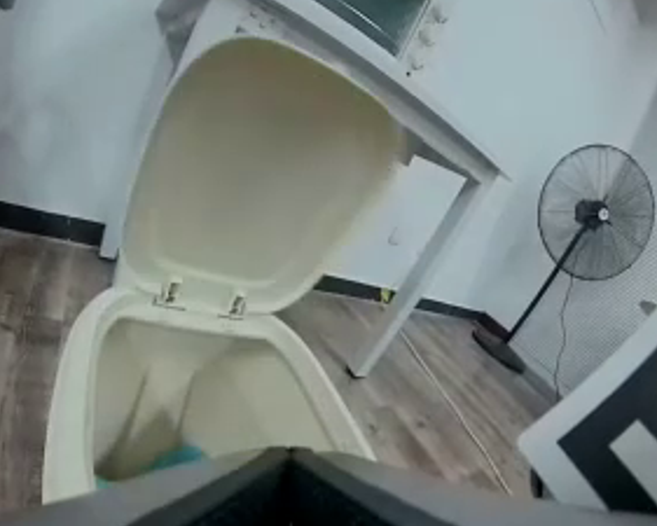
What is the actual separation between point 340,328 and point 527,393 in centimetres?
124.9

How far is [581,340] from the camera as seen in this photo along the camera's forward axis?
2141 millimetres

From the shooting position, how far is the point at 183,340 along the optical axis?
0.32 m

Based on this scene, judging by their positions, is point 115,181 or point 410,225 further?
point 410,225

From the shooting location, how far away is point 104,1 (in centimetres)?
70.1

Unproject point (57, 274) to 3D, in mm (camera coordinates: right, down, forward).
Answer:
(-727, 25, 789)

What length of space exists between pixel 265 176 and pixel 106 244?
2.994 ft

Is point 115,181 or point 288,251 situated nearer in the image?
point 288,251

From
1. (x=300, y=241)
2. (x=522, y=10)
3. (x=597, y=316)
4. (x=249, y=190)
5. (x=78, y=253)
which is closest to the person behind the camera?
(x=249, y=190)

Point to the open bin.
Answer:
(83, 384)

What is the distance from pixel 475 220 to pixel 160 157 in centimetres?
202.3

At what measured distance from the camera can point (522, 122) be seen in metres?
1.78

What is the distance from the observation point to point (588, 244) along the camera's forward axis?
1.98 m

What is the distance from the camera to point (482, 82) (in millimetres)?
1504

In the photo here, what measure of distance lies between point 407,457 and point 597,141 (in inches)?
104.52

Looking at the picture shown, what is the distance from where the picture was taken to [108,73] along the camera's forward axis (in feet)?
2.63

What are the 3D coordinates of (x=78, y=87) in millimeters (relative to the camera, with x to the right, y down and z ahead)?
(-670, -495, 775)

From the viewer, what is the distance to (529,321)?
2404 millimetres
